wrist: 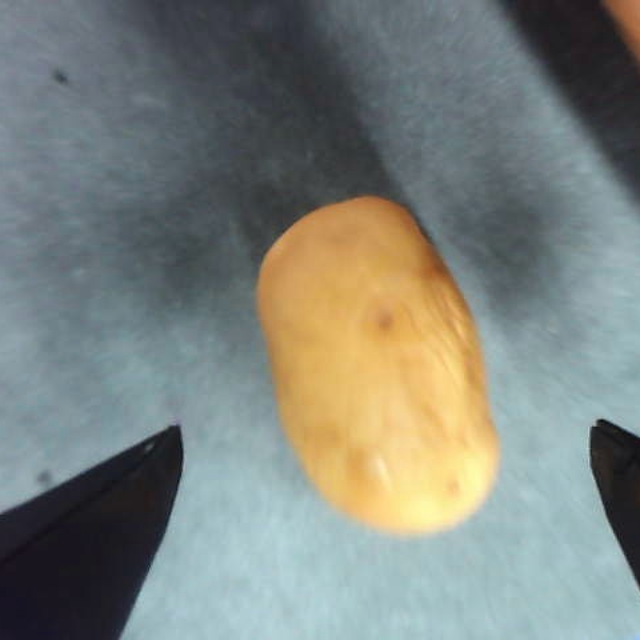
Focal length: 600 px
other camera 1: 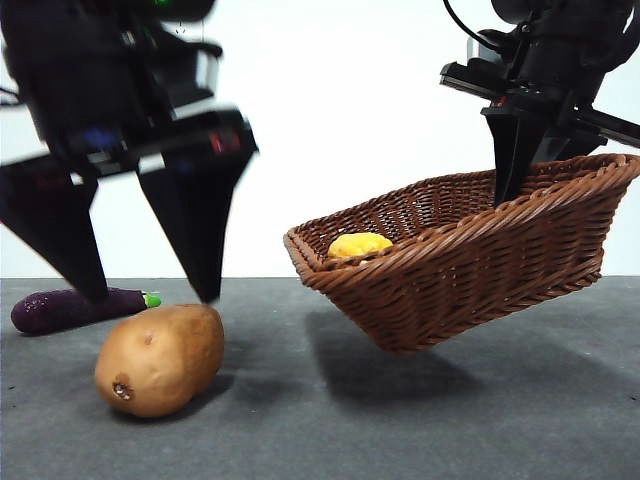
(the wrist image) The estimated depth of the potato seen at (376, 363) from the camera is 6 inches.
